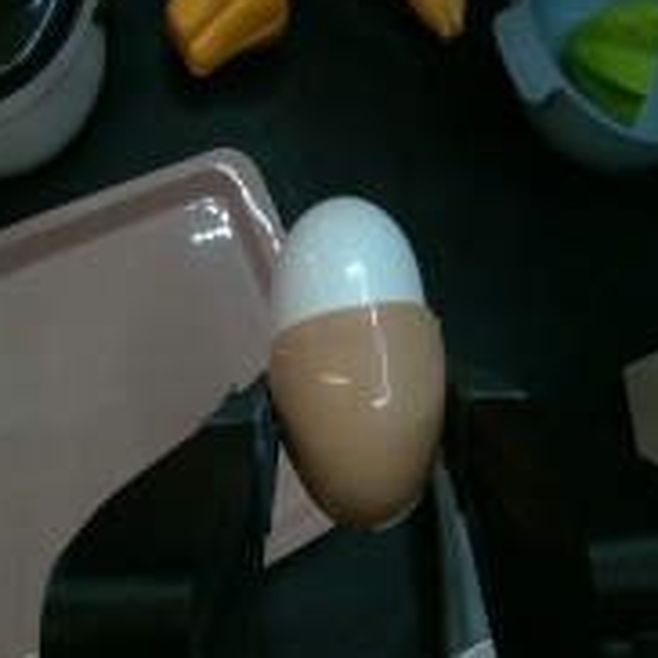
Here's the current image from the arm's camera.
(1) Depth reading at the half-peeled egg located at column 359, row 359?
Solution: Seen from the camera, the half-peeled egg located at column 359, row 359 lies at a depth of 11.2 centimeters.
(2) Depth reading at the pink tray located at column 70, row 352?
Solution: Seen from the camera, the pink tray located at column 70, row 352 lies at a depth of 25.3 centimeters.
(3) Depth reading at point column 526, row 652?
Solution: Seen from the camera, point column 526, row 652 lies at a depth of 10.2 centimeters.
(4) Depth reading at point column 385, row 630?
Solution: Seen from the camera, point column 385, row 630 lies at a depth of 24.7 centimeters.
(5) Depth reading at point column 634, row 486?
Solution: Seen from the camera, point column 634, row 486 lies at a depth of 8.2 centimeters.
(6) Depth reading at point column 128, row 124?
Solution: Seen from the camera, point column 128, row 124 lies at a depth of 28.4 centimeters.
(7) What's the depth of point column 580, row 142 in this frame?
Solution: From the viewpoint of this photo, point column 580, row 142 is 27.7 centimeters away.
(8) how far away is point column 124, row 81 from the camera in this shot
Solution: The camera is separated from point column 124, row 81 by 28.9 centimeters.
